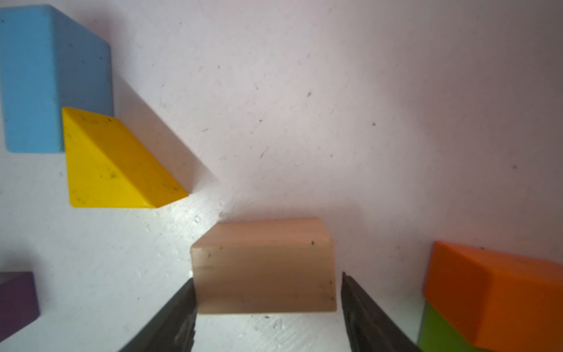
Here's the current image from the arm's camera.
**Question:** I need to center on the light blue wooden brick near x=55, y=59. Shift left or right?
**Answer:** left

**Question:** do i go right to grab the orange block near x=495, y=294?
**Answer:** yes

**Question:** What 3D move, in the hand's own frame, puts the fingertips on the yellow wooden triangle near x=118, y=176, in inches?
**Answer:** 2.7 to the left / 1.9 up / 0.6 forward

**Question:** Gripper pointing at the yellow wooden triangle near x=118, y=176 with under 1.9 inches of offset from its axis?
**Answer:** no

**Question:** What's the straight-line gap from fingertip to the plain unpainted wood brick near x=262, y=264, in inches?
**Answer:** 0.9

